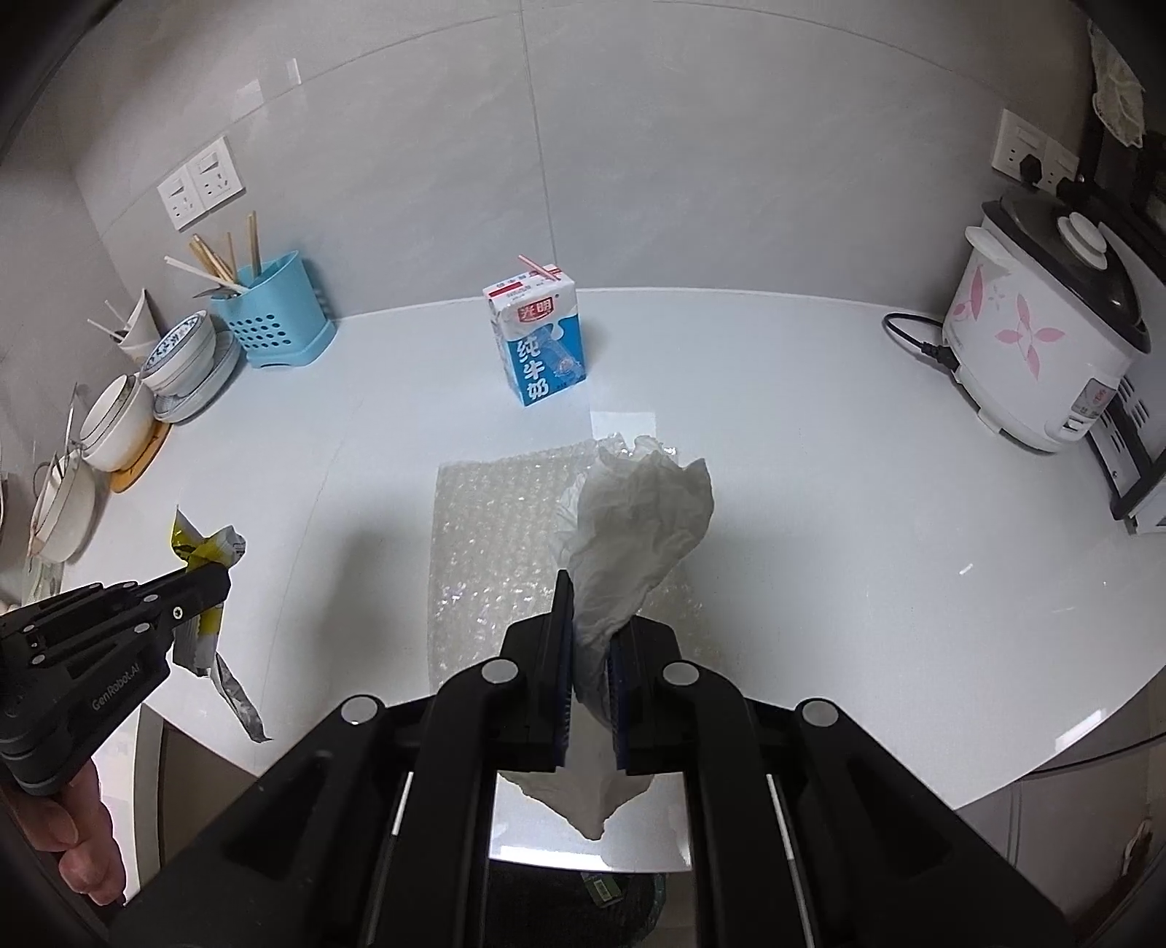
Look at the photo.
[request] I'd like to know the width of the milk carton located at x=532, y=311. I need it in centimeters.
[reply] 6.8 centimeters
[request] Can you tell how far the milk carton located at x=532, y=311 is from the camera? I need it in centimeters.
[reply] Around 32.4 centimeters.
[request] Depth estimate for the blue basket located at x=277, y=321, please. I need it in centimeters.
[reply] It's 42.5 centimeters away.
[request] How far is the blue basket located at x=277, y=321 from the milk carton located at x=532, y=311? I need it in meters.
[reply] It comes to 0.359 meters.
